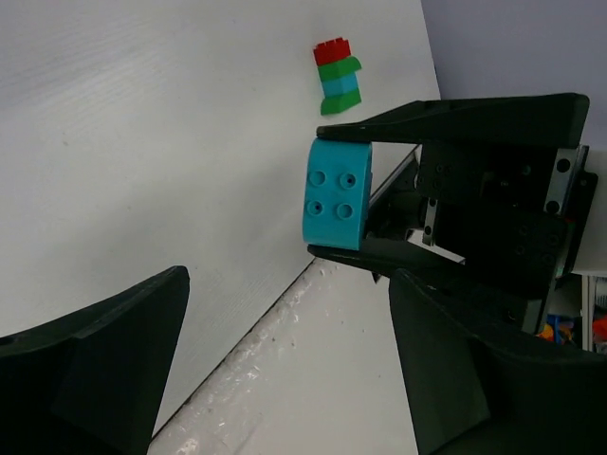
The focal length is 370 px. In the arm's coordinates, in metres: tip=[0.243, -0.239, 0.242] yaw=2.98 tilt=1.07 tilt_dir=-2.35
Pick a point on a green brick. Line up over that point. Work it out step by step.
Green brick: at (329, 71)
Where the gripper would land: (98, 237)
Error right in the picture ≈ 0.256 m
Error up in the picture ≈ 0.187 m
Picture right, in the arm's axes = (cos(yaw), sin(yaw)) = (cos(2.98), sin(2.98)) = (-0.987, 0.161)
Picture up, in the arm's axes = (-sin(yaw), cos(yaw)) = (-0.161, -0.987)
Move = error right × picture right + error up × picture up = 0.256 × (-0.987, 0.161) + 0.187 × (-0.161, -0.987) = (-0.283, -0.143) m
Goal = tip + move = (0.243, -0.239) + (-0.283, -0.143) = (-0.040, -0.382) m
Distance to move = √((-0.283)² + (-0.143)²) = 0.317 m
Lined up before moving (within 0.02 m)? 0.317 ≥ 0.02, so no
